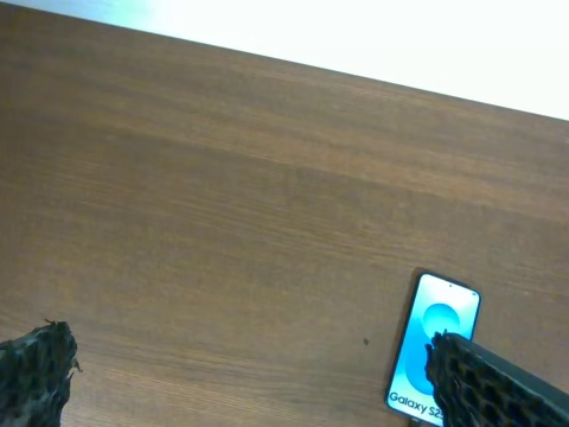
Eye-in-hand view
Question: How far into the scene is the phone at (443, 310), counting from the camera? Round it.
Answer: The depth is 45 cm.

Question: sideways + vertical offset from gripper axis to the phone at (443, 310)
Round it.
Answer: Shift 22 cm right and 23 cm down.

